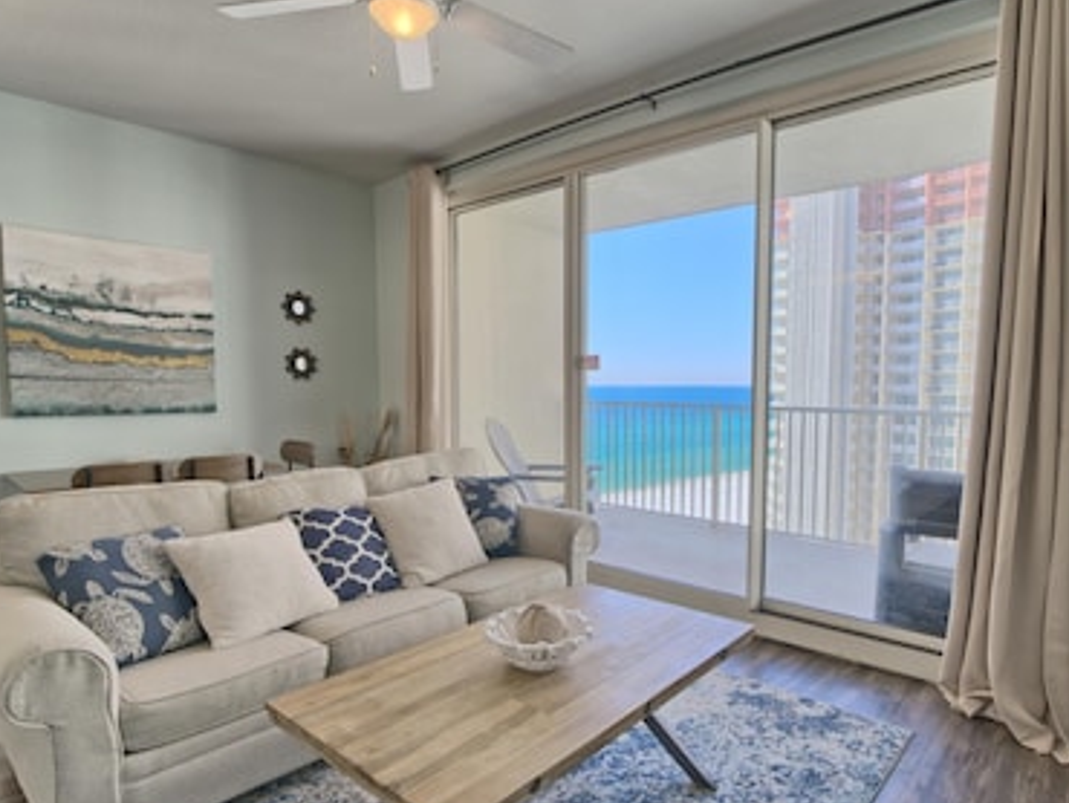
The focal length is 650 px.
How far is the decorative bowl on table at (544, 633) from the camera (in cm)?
174.2
